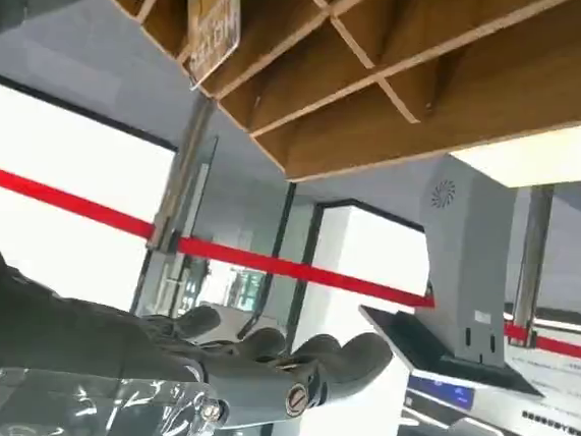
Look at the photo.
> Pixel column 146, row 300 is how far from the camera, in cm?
The camera is 307cm from pixel column 146, row 300.
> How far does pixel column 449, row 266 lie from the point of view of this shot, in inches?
Somewhere near 50in.
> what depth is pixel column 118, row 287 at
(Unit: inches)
It's 113in away.
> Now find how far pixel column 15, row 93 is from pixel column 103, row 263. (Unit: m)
My estimate is 1.16m.
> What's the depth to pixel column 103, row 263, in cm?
283cm, roughly.
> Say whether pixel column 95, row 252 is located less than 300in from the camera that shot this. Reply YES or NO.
YES.
